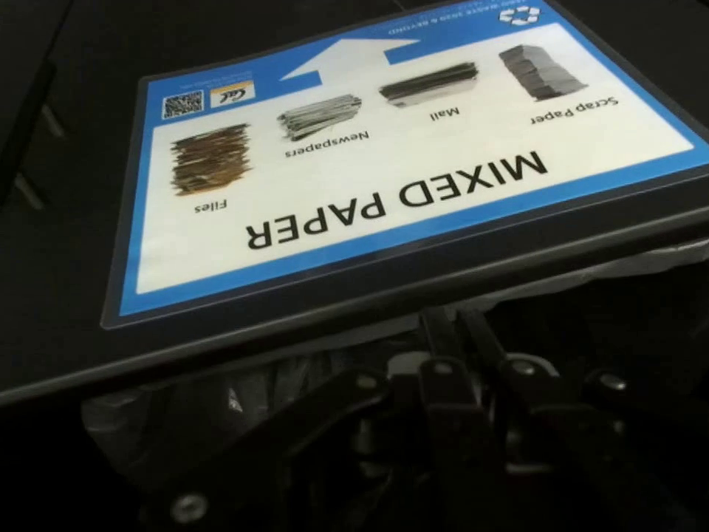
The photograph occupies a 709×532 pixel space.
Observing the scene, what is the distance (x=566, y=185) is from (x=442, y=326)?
13.3 cm

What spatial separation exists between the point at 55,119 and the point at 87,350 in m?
0.20

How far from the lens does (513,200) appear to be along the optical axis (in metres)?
0.25

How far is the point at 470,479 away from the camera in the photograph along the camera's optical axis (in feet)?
0.27

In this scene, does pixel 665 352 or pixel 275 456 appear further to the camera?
pixel 665 352

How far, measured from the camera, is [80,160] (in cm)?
33.5

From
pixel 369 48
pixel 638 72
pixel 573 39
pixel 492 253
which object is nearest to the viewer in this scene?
pixel 492 253

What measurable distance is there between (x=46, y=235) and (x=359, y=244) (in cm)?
17.2

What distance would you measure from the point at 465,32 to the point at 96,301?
281mm

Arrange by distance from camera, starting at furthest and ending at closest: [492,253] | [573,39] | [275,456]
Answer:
[573,39], [492,253], [275,456]

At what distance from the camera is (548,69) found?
1.029 ft

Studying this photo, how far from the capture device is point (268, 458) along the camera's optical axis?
0.313ft

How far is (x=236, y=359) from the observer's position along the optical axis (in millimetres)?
239

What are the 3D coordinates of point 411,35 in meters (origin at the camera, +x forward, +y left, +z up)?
(0.370, -0.039, 0.157)

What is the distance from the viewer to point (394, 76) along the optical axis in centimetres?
33.8

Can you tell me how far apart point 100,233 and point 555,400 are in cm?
24.8

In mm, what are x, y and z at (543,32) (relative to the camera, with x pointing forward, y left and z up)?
(342, -119, 147)

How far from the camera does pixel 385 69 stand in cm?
34.5

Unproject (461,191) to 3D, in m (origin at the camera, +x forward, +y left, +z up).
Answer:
(0.257, -0.051, 0.035)

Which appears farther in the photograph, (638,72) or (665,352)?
(665,352)

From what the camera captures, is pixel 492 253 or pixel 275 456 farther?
pixel 492 253

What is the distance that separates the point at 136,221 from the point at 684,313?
12.99 inches

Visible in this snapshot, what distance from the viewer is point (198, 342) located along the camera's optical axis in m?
0.23
